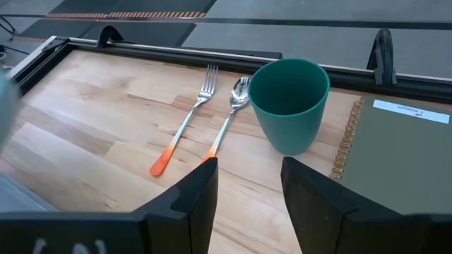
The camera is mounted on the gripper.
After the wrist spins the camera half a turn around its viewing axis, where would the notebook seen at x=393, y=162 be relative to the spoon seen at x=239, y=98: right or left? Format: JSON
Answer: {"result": "left"}
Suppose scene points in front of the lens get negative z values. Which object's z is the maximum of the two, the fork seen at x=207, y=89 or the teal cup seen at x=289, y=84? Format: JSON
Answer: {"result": "the teal cup"}
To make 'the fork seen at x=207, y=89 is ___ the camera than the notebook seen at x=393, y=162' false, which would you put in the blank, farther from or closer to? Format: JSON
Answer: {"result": "closer to"}
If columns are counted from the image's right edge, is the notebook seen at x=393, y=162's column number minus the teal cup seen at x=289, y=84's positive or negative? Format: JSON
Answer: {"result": "negative"}
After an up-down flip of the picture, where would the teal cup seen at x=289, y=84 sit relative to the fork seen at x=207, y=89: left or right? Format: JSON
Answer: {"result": "right"}
